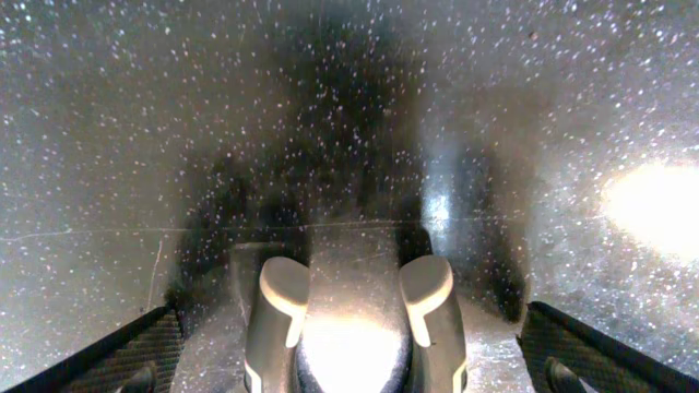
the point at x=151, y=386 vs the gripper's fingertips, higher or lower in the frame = lower
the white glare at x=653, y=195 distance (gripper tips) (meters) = 0.087
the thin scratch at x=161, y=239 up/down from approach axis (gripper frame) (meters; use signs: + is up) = 0.027
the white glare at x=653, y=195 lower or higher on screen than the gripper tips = higher
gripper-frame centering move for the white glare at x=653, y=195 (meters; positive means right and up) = 0.078, 0.036
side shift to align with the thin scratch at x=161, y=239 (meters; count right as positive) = -0.045
